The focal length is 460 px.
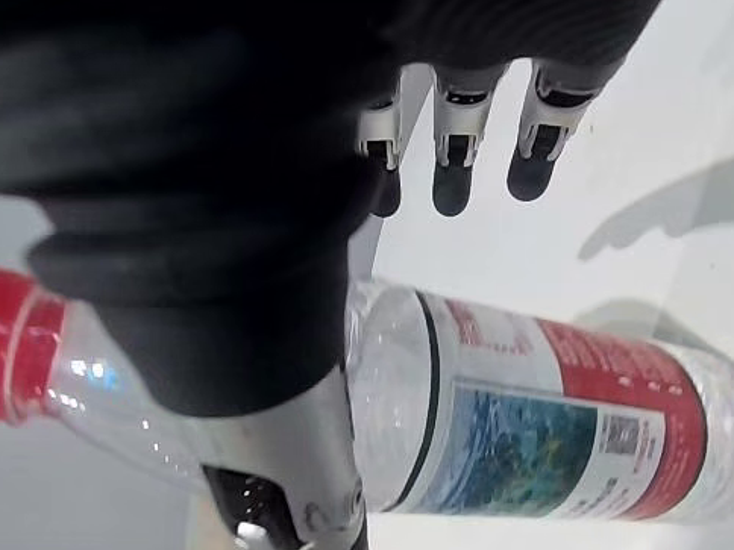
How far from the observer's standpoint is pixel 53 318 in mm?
101

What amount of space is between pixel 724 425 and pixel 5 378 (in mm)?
181

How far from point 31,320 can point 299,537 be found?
0.08m

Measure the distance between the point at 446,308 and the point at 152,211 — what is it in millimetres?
85

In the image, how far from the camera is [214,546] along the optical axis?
76.9 centimetres

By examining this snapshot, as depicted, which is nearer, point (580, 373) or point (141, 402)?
point (141, 402)

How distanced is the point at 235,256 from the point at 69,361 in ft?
0.23

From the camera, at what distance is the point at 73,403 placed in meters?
0.10

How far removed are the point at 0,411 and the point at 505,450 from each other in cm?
11.4

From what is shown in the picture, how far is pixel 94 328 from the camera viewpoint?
0.10 metres

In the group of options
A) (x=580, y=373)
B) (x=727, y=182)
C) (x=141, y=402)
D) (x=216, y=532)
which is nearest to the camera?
(x=141, y=402)

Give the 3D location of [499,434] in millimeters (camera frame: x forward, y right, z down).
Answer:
(108, 33, 39)

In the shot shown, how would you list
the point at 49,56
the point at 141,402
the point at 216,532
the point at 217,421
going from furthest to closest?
the point at 216,532
the point at 141,402
the point at 217,421
the point at 49,56

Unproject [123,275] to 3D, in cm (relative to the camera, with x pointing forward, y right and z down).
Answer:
(5.0, -2.6, 0.0)

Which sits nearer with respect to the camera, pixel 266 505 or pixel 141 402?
pixel 266 505

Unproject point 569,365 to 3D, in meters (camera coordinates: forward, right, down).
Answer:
(0.122, 0.055, 0.025)

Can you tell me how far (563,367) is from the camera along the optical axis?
0.12m

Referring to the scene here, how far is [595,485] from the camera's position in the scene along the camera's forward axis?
118 millimetres

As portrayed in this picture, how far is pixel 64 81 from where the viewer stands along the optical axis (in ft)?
0.14

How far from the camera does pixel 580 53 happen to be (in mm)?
73

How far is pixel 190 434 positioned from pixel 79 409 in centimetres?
4.6

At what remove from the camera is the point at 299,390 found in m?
0.06
